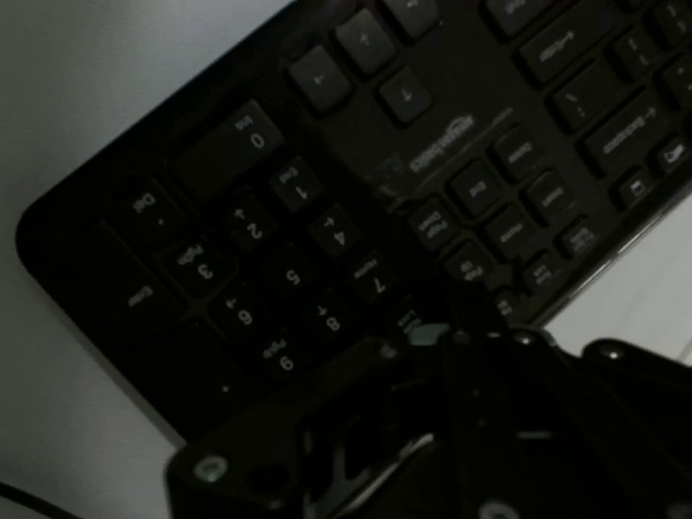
What's the camera depth reading for the keys at (293,274)? Give it in millimeters. -> about 165 millimeters
Guess how far the spot at pixel (40,140) is from the lens. Give it in millimeters. -> about 163 millimeters
Please tell me the depth of the spot at pixel (135,39) as seen from the camera. Give it in millimeters. -> about 165 millimeters
In this picture, how far from the camera is the spot at pixel (196,67)? Give it in millimeters. -> about 169 millimeters
How far is the spot at pixel (537,288) from where the picture was taken? Give it in millimeters. -> about 178 millimeters
Find the depth of the spot at pixel (81,97). Give it in millimeters. -> about 164 millimeters
What is the distance between the camera and the spot at pixel (54,418)? Give it in millimeters. -> about 174 millimeters
Say the depth of the spot at pixel (31,54). Give it in millimeters. -> about 160 millimeters
